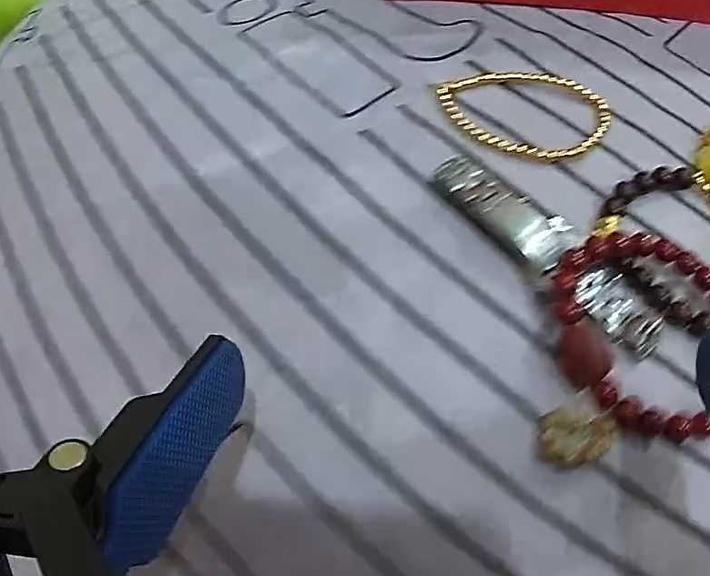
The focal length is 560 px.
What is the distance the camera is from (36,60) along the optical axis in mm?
236

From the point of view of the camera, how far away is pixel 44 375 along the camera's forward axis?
157mm

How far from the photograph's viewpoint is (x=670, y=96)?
0.607 ft

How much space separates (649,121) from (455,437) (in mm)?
137

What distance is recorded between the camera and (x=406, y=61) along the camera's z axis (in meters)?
0.207

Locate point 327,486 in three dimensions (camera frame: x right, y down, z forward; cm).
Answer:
(-0.9, 5.0, 13.5)

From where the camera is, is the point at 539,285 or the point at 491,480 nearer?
the point at 491,480

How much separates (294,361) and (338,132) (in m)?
0.085

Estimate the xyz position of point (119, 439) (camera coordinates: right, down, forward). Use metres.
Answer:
(-0.041, 0.027, 0.088)

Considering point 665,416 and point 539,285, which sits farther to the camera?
point 539,285

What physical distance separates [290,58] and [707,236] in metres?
0.173

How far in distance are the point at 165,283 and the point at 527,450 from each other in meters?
0.115

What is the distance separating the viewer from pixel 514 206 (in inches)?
6.59

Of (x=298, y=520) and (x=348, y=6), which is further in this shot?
(x=348, y=6)

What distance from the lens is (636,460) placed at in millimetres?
126

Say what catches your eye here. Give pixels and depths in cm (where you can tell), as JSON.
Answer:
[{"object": "dark red bead bracelet", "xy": [612, 327]}, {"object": "thin gold chain", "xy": [525, 117]}, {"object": "darker bead bracelet", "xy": [657, 186]}, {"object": "grey striped sheet", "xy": [120, 236], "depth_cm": 17.9}]

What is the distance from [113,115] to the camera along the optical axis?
8.22 inches

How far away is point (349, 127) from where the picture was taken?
0.632ft
